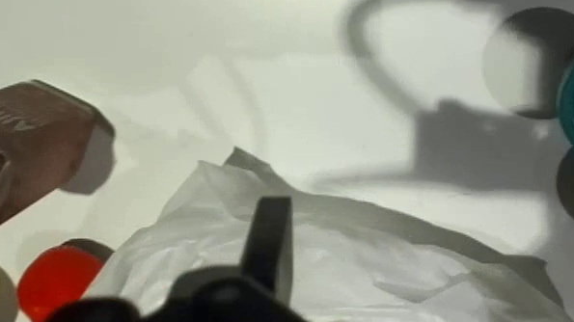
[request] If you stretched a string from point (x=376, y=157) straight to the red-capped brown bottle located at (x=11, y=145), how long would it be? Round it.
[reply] Approx. 17 centimeters
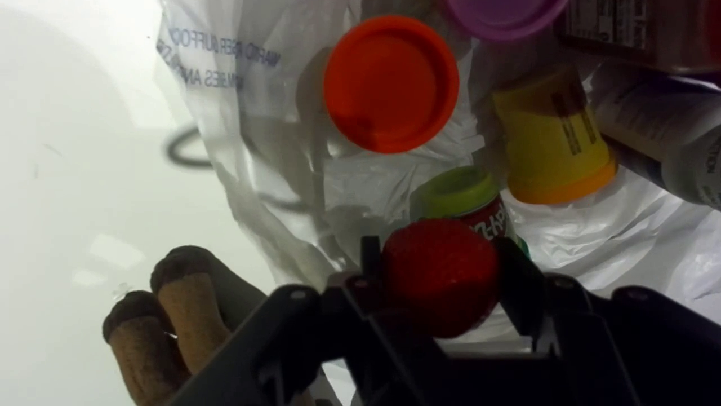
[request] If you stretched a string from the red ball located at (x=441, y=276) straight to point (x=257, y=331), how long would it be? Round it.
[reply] Approx. 6 centimeters
